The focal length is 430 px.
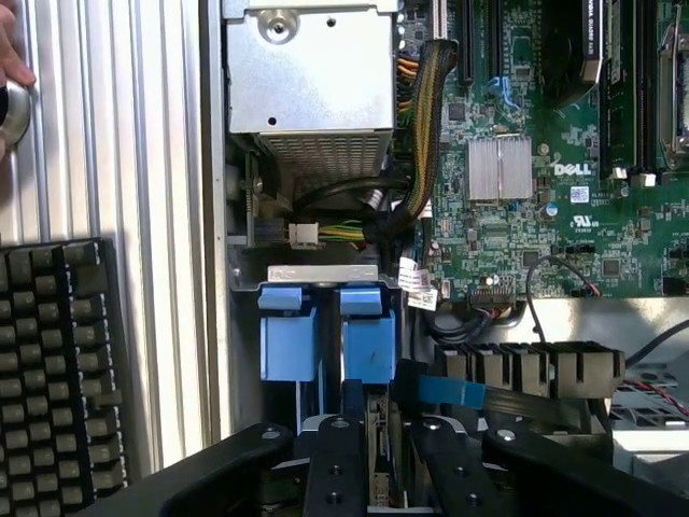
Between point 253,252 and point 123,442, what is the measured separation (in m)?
0.23

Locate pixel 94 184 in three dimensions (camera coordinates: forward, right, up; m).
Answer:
(0.336, -0.200, 0.063)

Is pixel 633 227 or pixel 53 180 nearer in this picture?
pixel 633 227

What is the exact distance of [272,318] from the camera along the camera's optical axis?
0.17m

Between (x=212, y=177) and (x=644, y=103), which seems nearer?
(x=212, y=177)

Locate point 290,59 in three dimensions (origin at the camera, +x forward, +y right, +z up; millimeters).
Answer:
(160, -20, 77)

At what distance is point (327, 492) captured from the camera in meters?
0.08

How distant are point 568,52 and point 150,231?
31.8 centimetres

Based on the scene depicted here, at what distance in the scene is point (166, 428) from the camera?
344mm

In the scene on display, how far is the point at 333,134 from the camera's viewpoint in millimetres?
164

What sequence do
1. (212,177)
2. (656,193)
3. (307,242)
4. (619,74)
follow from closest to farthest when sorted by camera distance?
(212,177), (307,242), (619,74), (656,193)

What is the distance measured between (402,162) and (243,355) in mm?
187

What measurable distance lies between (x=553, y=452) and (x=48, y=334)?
332 millimetres

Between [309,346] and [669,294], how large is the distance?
0.925 feet

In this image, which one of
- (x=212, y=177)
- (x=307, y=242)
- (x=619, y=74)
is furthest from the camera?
(x=619, y=74)

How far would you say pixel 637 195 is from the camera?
11.94 inches

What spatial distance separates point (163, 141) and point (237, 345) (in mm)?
235

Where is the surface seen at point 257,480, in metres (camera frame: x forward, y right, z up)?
(0.094, -0.019, -0.049)

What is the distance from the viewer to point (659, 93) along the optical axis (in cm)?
29.7

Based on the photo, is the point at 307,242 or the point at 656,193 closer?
the point at 307,242

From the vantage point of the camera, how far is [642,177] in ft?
0.94

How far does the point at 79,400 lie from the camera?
1.015ft

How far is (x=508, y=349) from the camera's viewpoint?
248 mm
